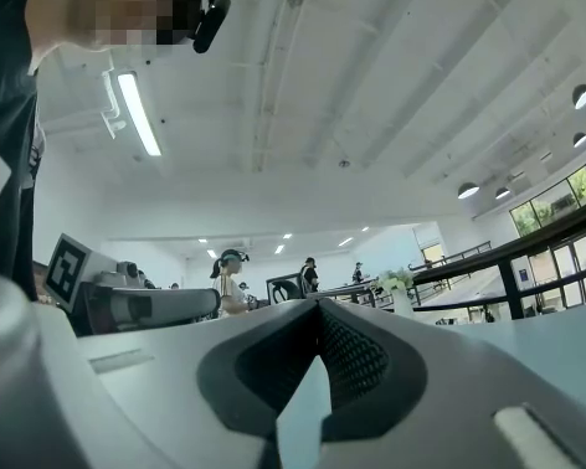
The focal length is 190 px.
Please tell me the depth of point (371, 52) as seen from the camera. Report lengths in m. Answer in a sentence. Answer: Seen from the camera, point (371, 52) lies at a depth of 1.69 m.
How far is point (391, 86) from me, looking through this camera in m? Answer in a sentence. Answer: From the lens, point (391, 86) is about 2.30 m away.
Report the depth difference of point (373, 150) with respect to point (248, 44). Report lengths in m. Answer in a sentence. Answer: Relative to the camera, point (373, 150) is deeper than point (248, 44) by 2.38 m.
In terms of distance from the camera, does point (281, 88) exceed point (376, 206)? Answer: No.
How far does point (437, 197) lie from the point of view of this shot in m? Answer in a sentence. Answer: From the lens, point (437, 197) is about 4.95 m away.
